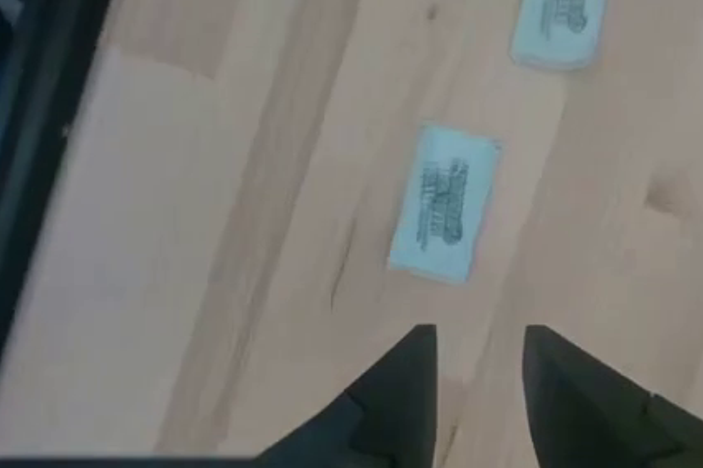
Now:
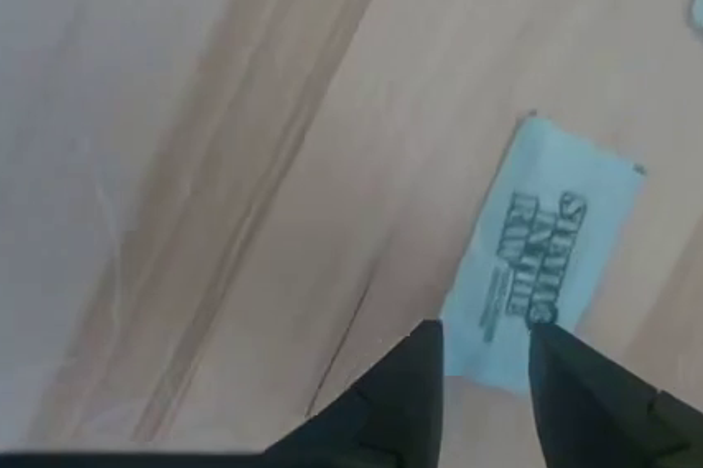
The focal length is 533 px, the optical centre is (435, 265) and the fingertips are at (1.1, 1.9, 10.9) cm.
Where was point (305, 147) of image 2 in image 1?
[311, 163]
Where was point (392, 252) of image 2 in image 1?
[363, 209]
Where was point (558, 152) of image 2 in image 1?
[446, 140]
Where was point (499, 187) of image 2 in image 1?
[416, 164]
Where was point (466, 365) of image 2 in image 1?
[411, 263]
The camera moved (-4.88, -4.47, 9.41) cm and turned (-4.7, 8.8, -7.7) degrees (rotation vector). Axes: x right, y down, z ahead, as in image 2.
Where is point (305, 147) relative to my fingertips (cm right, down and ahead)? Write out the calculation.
In image 1: (311, 163)
Lens distortion: small
With the camera's turn undone = (311, 163) rotated by (4.7, -8.8, 7.7) degrees = (237, 88)
Parallax in x = 237 − 305 = -68 px
Pixels from centre = 237 − 435 = -198 px
Depth = (focal length × move right − pixels from centre × move ahead) ÷ parallax = (533 × (-4.88) − (-198) × 9.41) ÷ (-68) = (-2601.04 − (-1863.18)) ÷ (-68) = -737.86 ÷ (-68) = 10.9 cm
Right of the camera = (x − centre x) × depth ÷ focal length = (305 − 435) × 10.9 ÷ 533 = -2.7 cm
Down from the camera = (y − centre y) × depth ÷ focal length = (147 − 265) × 10.9 ÷ 533 = -2.4 cm
Offset = (right, down, depth) − fingertips = (-2.7, -2.4, 10.9) − (1.1, 1.9, 10.9) = (-3.8, -4.3, 0.0) cm
Between the fingers? no
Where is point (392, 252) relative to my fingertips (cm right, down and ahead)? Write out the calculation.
In image 1: (363, 209)
Lens distortion: small
With the camera's turn undone = (363, 209) rotated by (4.7, -8.8, 7.7) degrees = (288, 146)
Parallax in y = 146 − 252 = -106 px
Pixels from centre = 146 − 265 = -119 px
Depth = (focal length × move down − pixels from centre × move ahead) ÷ parallax = (533 × (-4.47) − (-119) × 9.41) ÷ (-106) = (-2382.51 − (-1119.79)) ÷ (-106) = -1262.72 ÷ (-106) = 11.9 cm
Right of the camera = (x − centre x) × depth ÷ focal length = (392 − 435) × 11.9 ÷ 533 = -1.0 cm
Down from the camera = (y − centre y) × depth ÷ focal length = (252 − 265) × 11.9 ÷ 533 = -0.3 cm
Offset = (right, down, depth) − fingertips = (-1.0, -0.3, 11.9) − (1.1, 1.9, 10.9) = (-2.1, -2.2, 1.0) cm
Between the fingers? no
